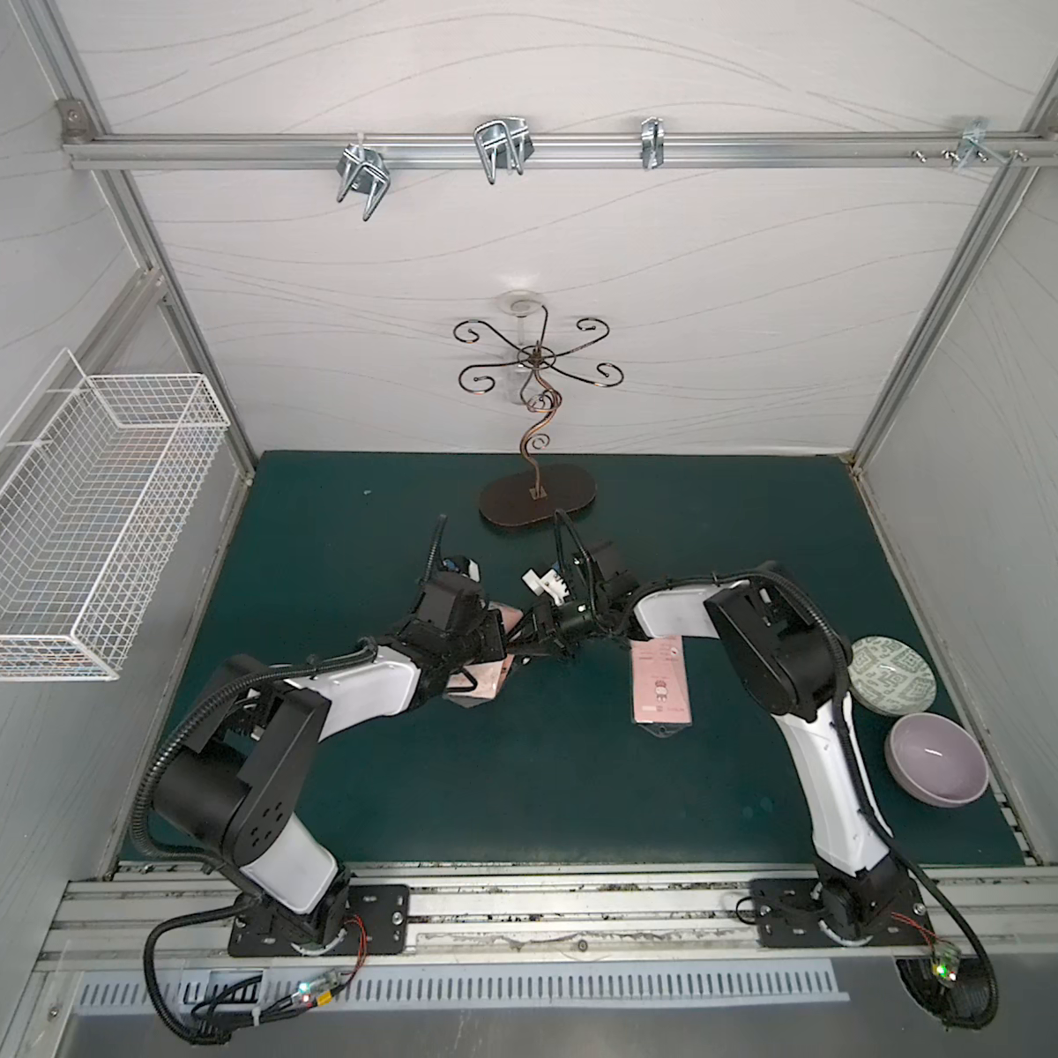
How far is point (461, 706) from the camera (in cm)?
89.4
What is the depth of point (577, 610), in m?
0.914
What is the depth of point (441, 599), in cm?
73.9
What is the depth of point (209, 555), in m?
1.160
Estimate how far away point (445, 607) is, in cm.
73.7
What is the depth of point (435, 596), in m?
0.742
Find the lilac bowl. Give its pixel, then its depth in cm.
(920, 755), 85.7 cm
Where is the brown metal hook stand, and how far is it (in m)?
(551, 495), 1.168 m
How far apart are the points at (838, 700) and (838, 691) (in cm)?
1.8
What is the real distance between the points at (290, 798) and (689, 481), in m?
0.921
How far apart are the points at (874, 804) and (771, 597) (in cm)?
22.9
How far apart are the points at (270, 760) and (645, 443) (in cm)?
93.1
